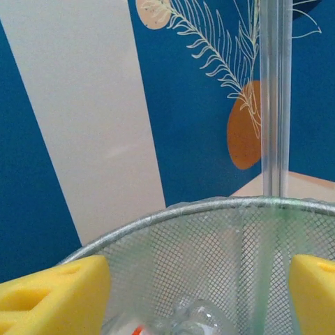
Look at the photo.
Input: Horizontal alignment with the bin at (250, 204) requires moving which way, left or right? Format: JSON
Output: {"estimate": "right"}
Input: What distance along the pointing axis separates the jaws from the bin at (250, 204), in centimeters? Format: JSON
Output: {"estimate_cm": 10.0}
